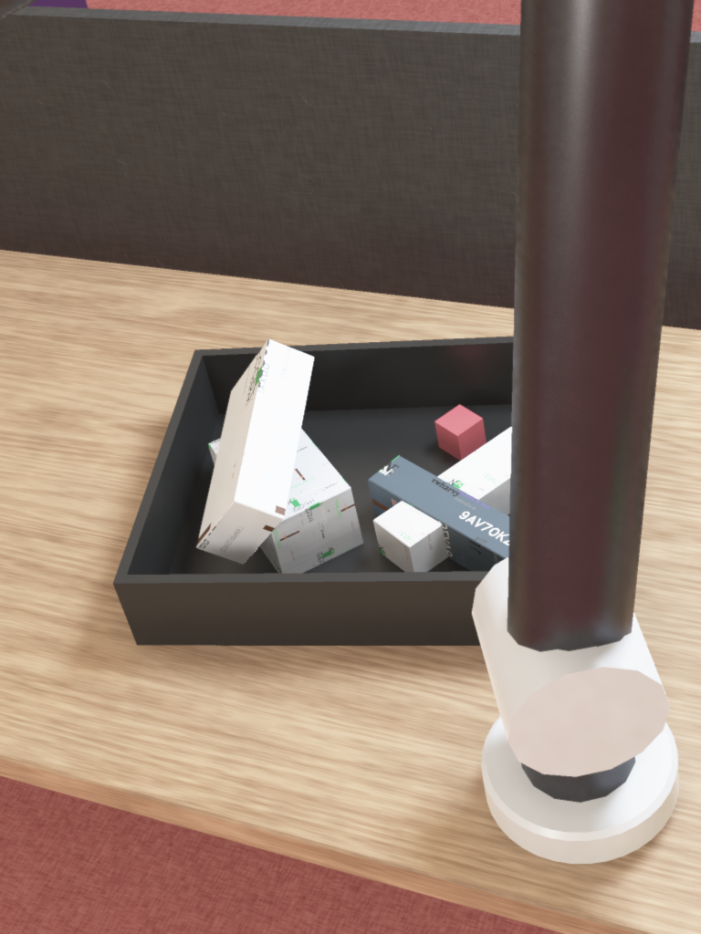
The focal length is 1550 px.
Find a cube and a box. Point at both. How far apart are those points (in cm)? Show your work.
Cube: at (460, 432), depth ~ 136.2 cm
Box: at (256, 453), depth ~ 124.6 cm
Difference across the image ~ 17.3 cm
Depth difference = 136.2 - 124.6 = 11.6 cm
Straight-line distance = sqrt(difference across the image**2 + depth difference**2) = sqrt(17.3**2 + 11.6**2) = 20.8 cm
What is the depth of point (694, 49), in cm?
136.7
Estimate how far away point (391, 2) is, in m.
3.763
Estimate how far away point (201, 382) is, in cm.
143.6
